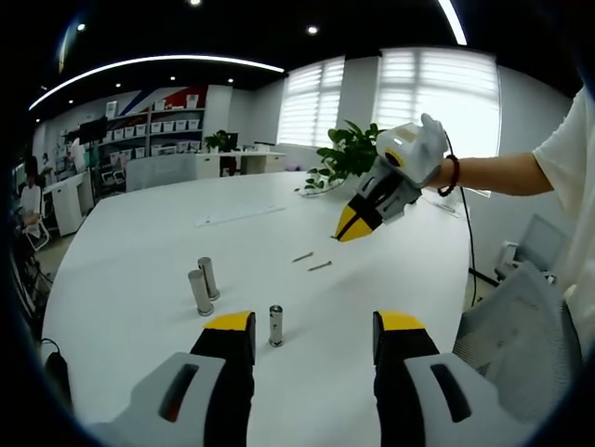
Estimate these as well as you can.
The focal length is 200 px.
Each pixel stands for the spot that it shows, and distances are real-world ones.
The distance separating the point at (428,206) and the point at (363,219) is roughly 0.99 metres.
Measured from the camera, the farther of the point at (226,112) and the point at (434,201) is the point at (226,112).
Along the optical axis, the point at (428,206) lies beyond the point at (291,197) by 0.24 metres.
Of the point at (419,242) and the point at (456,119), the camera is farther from the point at (456,119).
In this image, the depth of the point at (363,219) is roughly 0.25 metres.
